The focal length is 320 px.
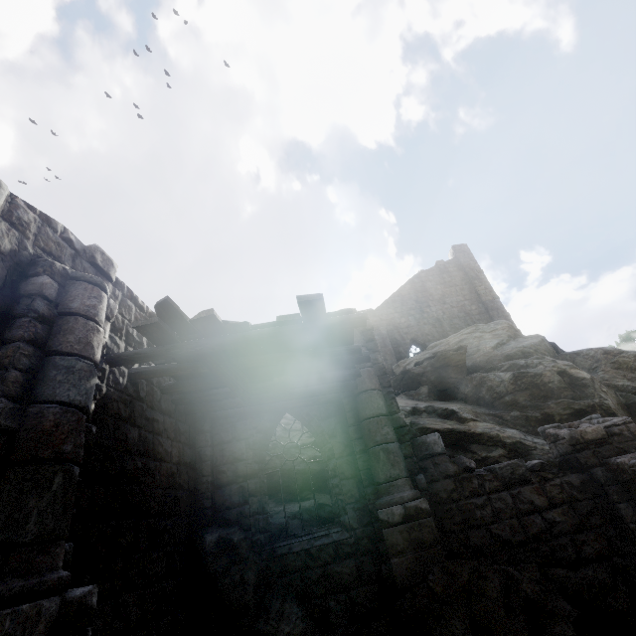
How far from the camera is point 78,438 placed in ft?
12.2

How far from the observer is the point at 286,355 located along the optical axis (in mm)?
5699

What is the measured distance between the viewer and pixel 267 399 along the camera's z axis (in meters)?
7.47

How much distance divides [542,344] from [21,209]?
1868 cm

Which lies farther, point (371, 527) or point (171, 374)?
point (371, 527)

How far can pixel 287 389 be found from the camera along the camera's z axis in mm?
6785

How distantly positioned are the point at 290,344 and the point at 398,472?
12.3 feet

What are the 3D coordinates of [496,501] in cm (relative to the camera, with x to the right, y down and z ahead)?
(377, 387, 672)

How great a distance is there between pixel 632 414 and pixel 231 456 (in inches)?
575

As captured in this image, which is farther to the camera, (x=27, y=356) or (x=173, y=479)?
(x=173, y=479)

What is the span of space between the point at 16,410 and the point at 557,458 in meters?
10.3

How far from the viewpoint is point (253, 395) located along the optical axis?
753cm

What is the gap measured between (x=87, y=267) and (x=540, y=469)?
9893 millimetres

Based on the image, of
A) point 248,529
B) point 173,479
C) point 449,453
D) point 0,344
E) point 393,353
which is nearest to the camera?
point 0,344

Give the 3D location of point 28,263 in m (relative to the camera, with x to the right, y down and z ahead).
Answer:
(-3.90, -0.73, 4.28)

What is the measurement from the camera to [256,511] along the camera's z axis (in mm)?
7168

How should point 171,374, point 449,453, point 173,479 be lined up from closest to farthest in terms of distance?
point 171,374, point 173,479, point 449,453

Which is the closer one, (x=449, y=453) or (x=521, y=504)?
(x=521, y=504)

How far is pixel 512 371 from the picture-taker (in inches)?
518

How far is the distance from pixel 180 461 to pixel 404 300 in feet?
69.9

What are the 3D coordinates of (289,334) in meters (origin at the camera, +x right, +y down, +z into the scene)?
(-0.44, 0.25, 4.93)

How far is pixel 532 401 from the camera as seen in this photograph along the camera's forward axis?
1193 cm

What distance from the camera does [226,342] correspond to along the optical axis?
4.95 metres
